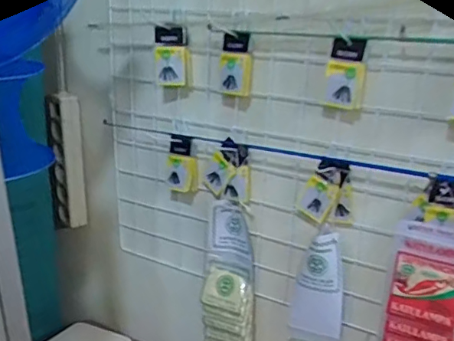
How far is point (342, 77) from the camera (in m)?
0.712
